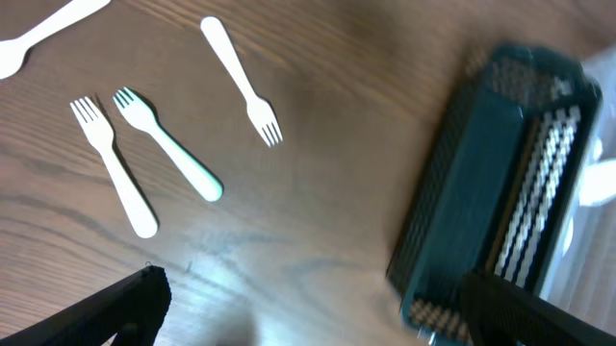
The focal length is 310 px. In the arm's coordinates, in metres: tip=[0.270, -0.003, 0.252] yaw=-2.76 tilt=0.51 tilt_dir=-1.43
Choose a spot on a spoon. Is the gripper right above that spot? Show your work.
Spoon: pixel (12, 65)
Where the gripper would land: (278, 211)
Gap right in the image ≈ -0.282 m
Gap up in the image ≈ 0.152 m
Image right, in the arm's axes = (cos(yaw), sin(yaw)) = (cos(-2.76), sin(-2.76)) = (-0.928, -0.372)
Image up, in the arm's axes = (-sin(yaw), cos(yaw)) = (0.372, -0.928)
Move = gap right × image right + gap up × image up = -0.282 × (-0.928, -0.372) + 0.152 × (0.372, -0.928) = (0.318, -0.036) m
New position = tip + move = (0.270, -0.003) + (0.318, -0.036) = (0.588, -0.039) m
Distance to move = √(0.318² + (-0.036)²) = 0.320 m
Lined up (within 0.02 m)? 0.320 ≥ 0.02, so no
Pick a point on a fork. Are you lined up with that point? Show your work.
Fork: pixel (94, 124)
Where the gripper would land: (278, 211)
Gap right in the image ≈ -0.199 m
Gap up in the image ≈ 0.093 m
Image right, in the arm's axes = (cos(yaw), sin(yaw)) = (cos(-2.76), sin(-2.76)) = (-0.928, -0.372)
Image up, in the arm's axes = (-sin(yaw), cos(yaw)) = (0.372, -0.928)
Move = gap right × image right + gap up × image up = -0.199 × (-0.928, -0.372) + 0.093 × (0.372, -0.928) = (0.219, -0.012) m
New position = tip + move = (0.270, -0.003) + (0.219, -0.012) = (0.489, -0.015) m
Distance to move = √(0.219² + (-0.012)²) = 0.219 m
Lined up (within 0.02 m)? 0.219 ≥ 0.02, so no
